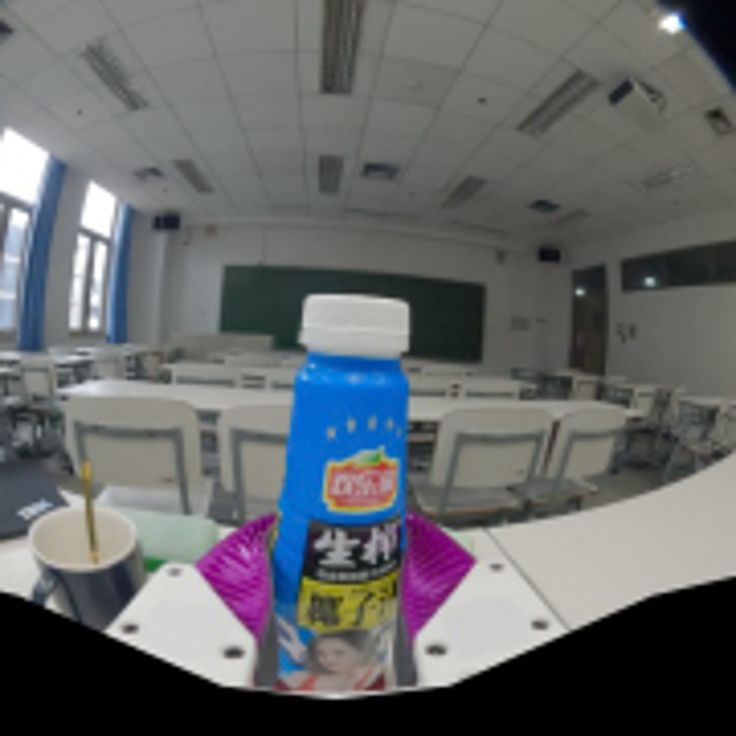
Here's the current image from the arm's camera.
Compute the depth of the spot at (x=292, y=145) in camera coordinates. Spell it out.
Three hundred forty centimetres.
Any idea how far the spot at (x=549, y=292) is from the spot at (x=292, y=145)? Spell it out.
Five hundred seventy centimetres.
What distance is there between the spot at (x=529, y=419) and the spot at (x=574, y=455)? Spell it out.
Thirty-two centimetres.
